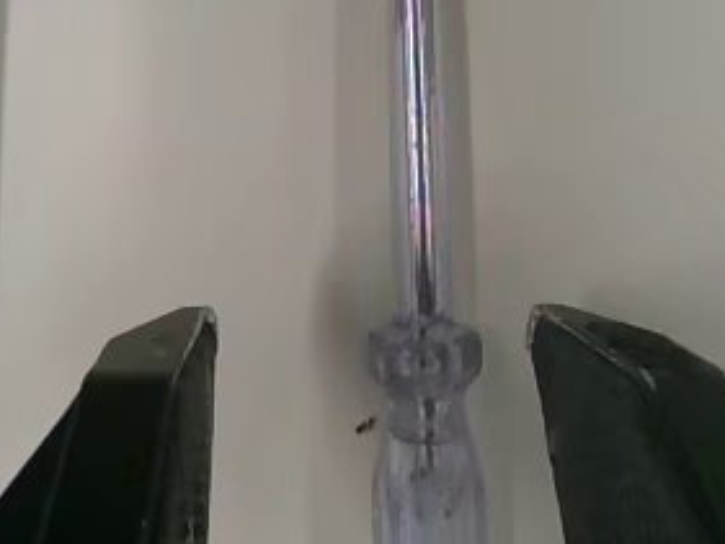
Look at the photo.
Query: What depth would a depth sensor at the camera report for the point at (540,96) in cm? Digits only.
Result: 10.7
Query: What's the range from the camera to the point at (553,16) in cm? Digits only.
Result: 10.5
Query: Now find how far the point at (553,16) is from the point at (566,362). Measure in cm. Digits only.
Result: 3.7
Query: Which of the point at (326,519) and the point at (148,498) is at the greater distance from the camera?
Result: point at (326,519)
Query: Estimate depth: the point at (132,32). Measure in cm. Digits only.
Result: 11.2
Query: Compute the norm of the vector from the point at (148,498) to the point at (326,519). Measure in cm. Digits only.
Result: 5.5
